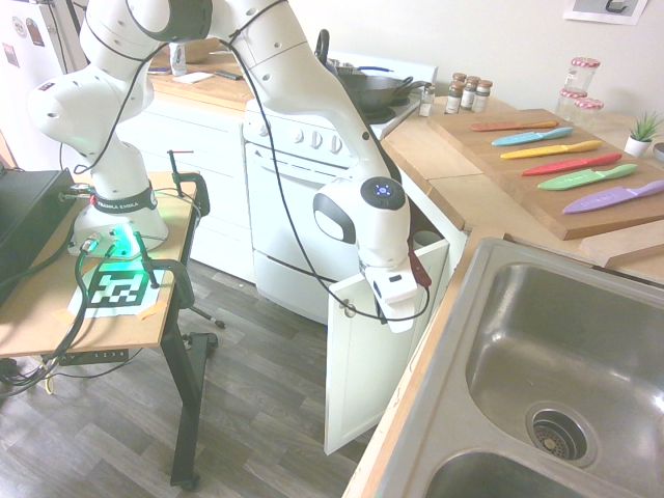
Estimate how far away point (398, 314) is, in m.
0.69
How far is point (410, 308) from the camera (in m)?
0.69
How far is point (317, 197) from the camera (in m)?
0.69
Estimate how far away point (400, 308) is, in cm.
68.8
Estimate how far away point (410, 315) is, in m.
0.70
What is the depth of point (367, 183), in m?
0.63
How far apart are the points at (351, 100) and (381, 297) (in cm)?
33.1
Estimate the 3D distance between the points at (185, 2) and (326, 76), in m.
0.21
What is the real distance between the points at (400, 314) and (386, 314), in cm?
4.9
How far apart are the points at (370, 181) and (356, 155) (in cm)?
12.6
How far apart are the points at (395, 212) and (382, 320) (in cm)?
30.9
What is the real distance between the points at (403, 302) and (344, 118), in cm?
32.3
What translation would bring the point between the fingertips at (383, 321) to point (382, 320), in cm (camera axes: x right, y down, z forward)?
-0.5, -0.6, -2.3
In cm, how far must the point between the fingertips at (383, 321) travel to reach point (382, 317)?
3.5
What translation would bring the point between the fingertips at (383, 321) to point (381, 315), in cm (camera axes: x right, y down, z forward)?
-0.9, -1.8, -4.2
